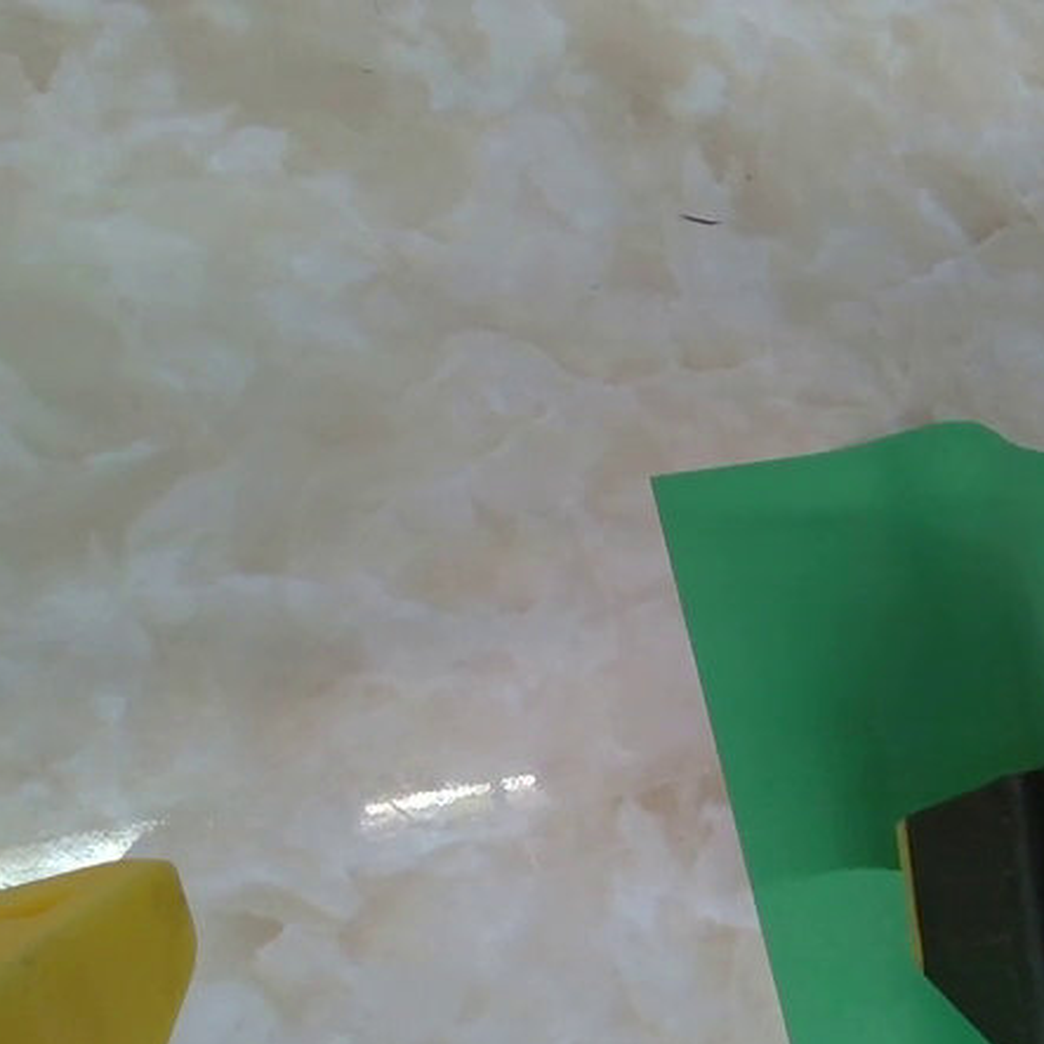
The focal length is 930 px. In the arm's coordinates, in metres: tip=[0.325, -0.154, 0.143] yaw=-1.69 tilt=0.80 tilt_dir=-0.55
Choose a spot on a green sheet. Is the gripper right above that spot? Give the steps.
Green sheet: at (924, 618)
Where the gripper would land: (421, 857)
Offset right in the picture ≈ 0.140 m
Offset up in the picture ≈ 0.066 m
Picture right, in the arm's axes = (cos(yaw), sin(yaw)) = (cos(-1.69), sin(-1.69)) = (-0.119, -0.993)
Picture up, in the arm's axes = (-sin(yaw), cos(yaw)) = (0.993, -0.119)
Move = offset right · picture right + offset up · picture up = 0.140 · (-0.119, -0.993) + 0.066 · (0.993, -0.119) = (0.049, -0.147) m
Target = tip + move = (0.325, -0.154) + (0.049, -0.147) = (0.374, -0.301) m
Length of the move = √(0.049² + (-0.147)²) = 0.155 m
Lined up (within 0.02 m)? 0.155 ≥ 0.02, so no
